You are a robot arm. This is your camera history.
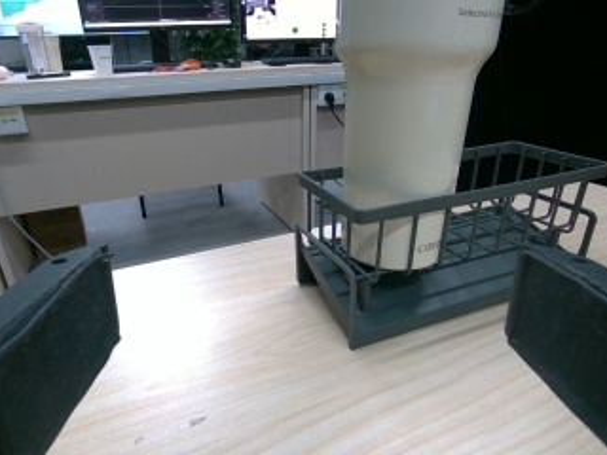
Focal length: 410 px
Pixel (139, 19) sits 5.2 feet from the camera.
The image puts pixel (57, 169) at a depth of 4.3 feet.
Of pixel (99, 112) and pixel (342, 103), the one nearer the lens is pixel (99, 112).
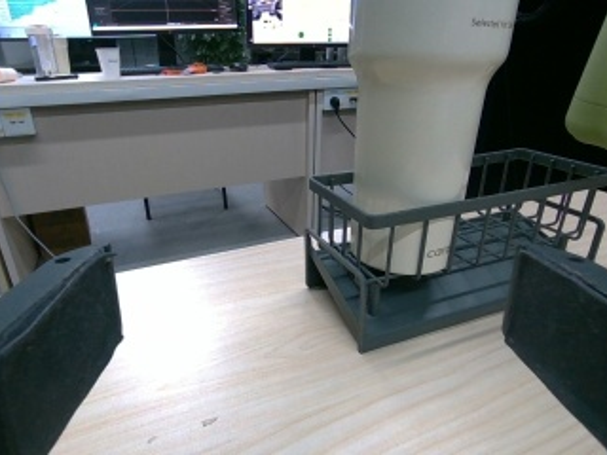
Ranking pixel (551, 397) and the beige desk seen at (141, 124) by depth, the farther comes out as the beige desk seen at (141, 124).
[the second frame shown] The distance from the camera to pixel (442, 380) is 0.9 feet.
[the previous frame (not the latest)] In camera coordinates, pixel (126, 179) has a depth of 4.6 feet.
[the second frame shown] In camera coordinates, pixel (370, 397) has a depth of 0.8 feet.
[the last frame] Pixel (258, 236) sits 6.4 feet from the camera.
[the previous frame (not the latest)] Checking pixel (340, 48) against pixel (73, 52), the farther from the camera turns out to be pixel (73, 52).
